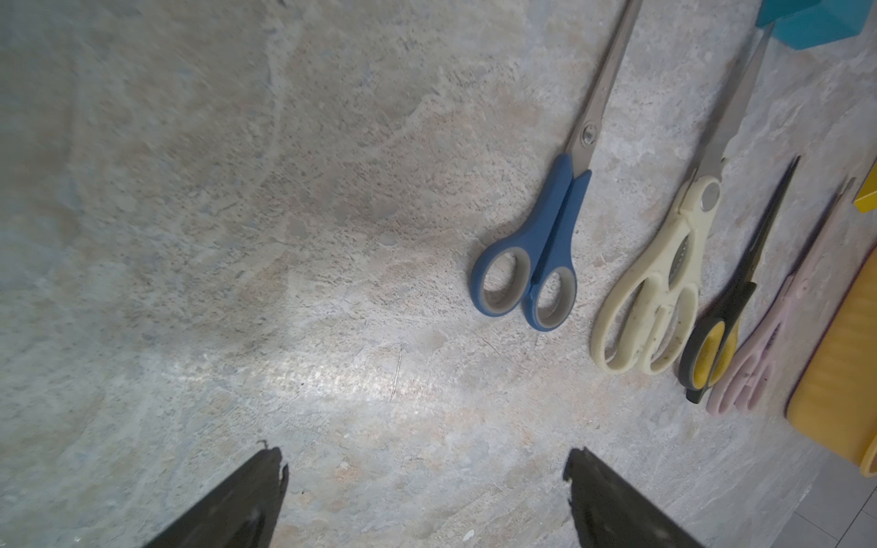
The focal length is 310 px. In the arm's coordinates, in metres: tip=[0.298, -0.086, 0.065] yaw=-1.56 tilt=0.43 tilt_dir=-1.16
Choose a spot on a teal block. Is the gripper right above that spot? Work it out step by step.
Teal block: at (793, 14)
Spot straight below the gripper: (381, 368)
Offset right in the picture ≈ 0.216 m
Offset up in the picture ≈ 0.153 m
Picture right, in the arm's axes = (cos(yaw), sin(yaw)) = (cos(-1.56), sin(-1.56)) = (0.011, -1.000)
Picture up, in the arm's axes = (-sin(yaw), cos(yaw)) = (1.000, 0.011)
Move = offset right × picture right + offset up × picture up = 0.216 × (0.011, -1.000) + 0.153 × (1.000, 0.011) = (0.155, -0.214) m
New position = tip + move = (0.298, -0.086) + (0.155, -0.214) = (0.453, -0.300) m
Distance to move = √(0.155² + (-0.214)²) = 0.264 m
Lined up (within 0.02 m)? 0.264 ≥ 0.02, so no
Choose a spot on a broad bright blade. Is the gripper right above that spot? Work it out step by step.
Broad bright blade: at (735, 111)
Spot straight below the gripper: (381, 368)
Offset right in the picture ≈ 0.206 m
Offset up in the picture ≈ 0.113 m
Picture right, in the arm's axes = (cos(yaw), sin(yaw)) = (cos(-1.56), sin(-1.56)) = (0.011, -1.000)
Picture up, in the arm's axes = (-sin(yaw), cos(yaw)) = (1.000, 0.011)
Move = offset right × picture right + offset up × picture up = 0.206 × (0.011, -1.000) + 0.113 × (1.000, 0.011) = (0.115, -0.205) m
New position = tip + move = (0.298, -0.086) + (0.115, -0.205) = (0.413, -0.291) m
Distance to move = √(0.115² + (-0.205)²) = 0.235 m
Lined up (within 0.02 m)? 0.235 ≥ 0.02, so no
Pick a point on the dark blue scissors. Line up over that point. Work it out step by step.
Dark blue scissors: at (540, 244)
Spot straight below the gripper: (381, 368)
Offset right in the picture ≈ 0.078 m
Offset up in the picture ≈ 0.050 m
Picture right, in the arm's axes = (cos(yaw), sin(yaw)) = (cos(-1.56), sin(-1.56)) = (0.011, -1.000)
Picture up, in the arm's axes = (-sin(yaw), cos(yaw)) = (1.000, 0.011)
Move = offset right × picture right + offset up × picture up = 0.078 × (0.011, -1.000) + 0.050 × (1.000, 0.011) = (0.051, -0.077) m
New position = tip + move = (0.298, -0.086) + (0.051, -0.077) = (0.349, -0.163) m
Distance to move = √(0.051² + (-0.077)²) = 0.092 m
Lined up before moving (within 0.02 m)? 0.092 ≥ 0.02, so no
